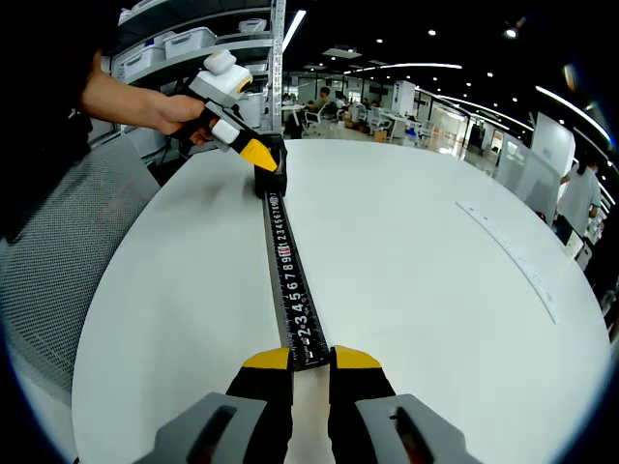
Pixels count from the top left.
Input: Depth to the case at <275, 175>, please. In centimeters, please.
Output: Roughly 25.7 cm
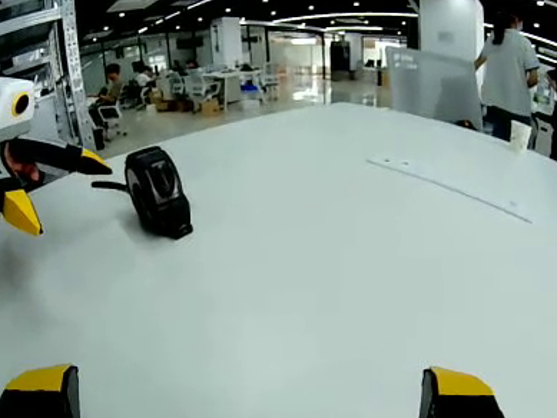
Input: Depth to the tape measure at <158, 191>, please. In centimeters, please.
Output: Roughly 28.9 cm
